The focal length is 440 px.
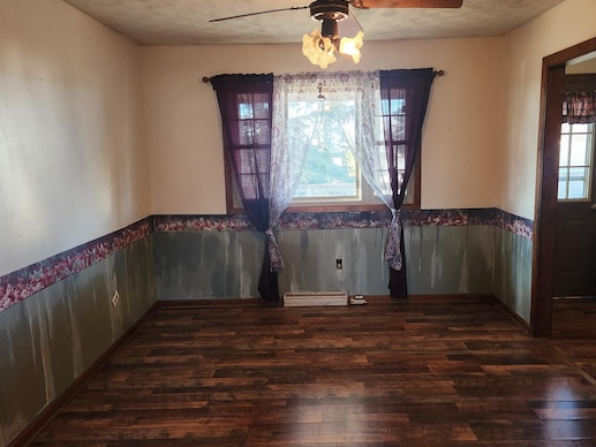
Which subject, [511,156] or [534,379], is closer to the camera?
[534,379]

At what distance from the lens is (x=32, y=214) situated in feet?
8.01

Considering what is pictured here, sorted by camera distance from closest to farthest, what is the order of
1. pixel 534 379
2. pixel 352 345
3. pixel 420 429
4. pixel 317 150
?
pixel 420 429 → pixel 534 379 → pixel 352 345 → pixel 317 150

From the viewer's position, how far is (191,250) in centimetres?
433

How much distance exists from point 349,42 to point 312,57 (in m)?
0.21

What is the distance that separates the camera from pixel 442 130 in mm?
4088

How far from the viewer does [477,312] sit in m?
4.00

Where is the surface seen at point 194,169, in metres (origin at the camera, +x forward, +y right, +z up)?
(4.22, -1.00, 0.52)

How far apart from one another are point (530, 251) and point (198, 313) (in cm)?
299

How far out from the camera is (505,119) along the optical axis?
3882 mm

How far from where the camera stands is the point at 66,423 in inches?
99.6

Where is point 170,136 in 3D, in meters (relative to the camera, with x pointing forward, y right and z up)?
(4.18, -1.22, 0.83)

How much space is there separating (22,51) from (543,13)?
3.45 meters

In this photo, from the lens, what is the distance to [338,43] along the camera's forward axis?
7.53ft

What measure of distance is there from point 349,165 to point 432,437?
2.59 m

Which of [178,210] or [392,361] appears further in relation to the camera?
[178,210]

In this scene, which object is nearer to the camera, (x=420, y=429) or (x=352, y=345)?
(x=420, y=429)

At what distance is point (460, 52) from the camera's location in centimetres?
397

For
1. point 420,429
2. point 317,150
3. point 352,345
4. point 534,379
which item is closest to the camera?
point 420,429

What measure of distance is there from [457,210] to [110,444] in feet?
11.2

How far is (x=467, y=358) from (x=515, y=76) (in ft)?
7.82

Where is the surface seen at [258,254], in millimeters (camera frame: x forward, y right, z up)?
(4321, -384, -301)

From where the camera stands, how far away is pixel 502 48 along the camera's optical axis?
12.9ft
